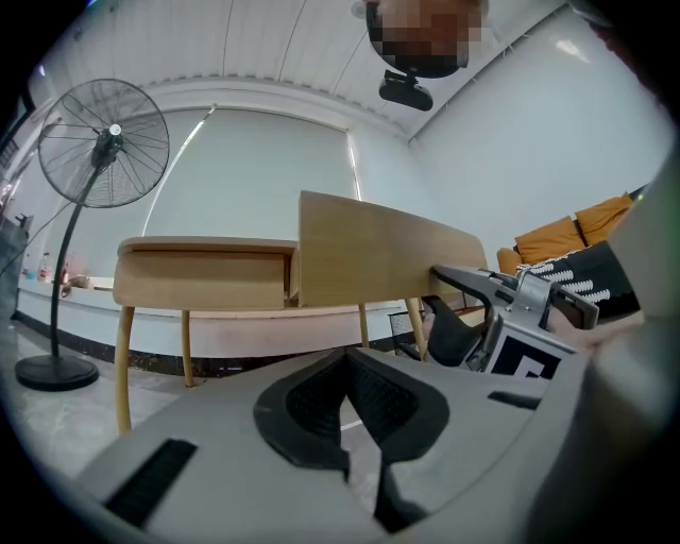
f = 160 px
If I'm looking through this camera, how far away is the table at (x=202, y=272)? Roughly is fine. 10 inches
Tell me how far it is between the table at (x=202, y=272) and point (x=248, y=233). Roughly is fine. 34 inches
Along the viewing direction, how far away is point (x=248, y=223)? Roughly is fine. 40 inches
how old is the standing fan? Can't tell the fan's age from a photo.
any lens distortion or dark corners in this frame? Yes, it has strong fisheye distortion and the corners are dark.
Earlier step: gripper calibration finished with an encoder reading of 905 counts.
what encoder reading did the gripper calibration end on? It ended on 905 counts.
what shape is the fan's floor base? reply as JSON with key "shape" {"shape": "round"}
